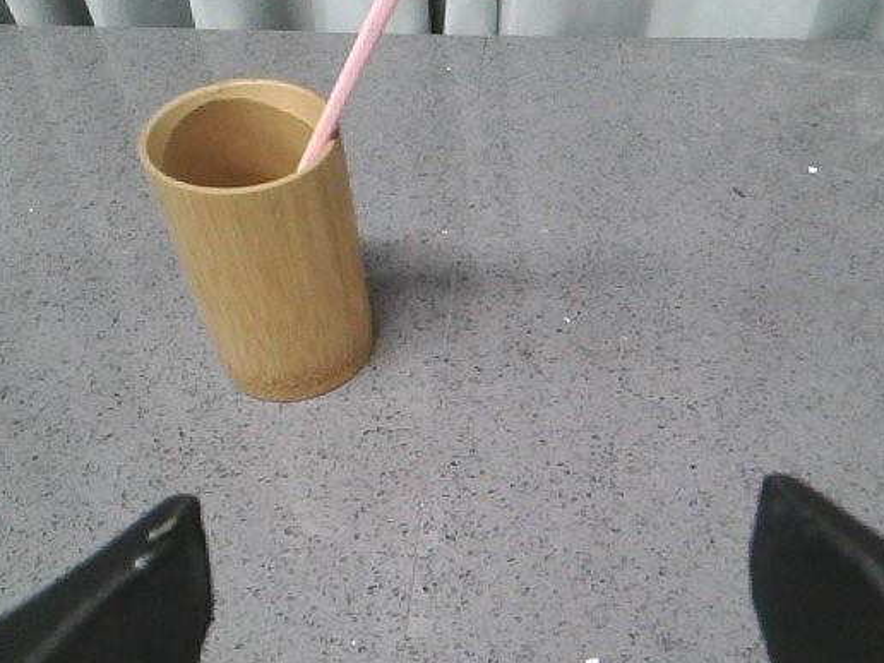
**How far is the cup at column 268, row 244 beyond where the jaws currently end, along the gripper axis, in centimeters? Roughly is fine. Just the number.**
22

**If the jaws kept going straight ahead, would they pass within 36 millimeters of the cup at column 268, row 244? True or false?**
False

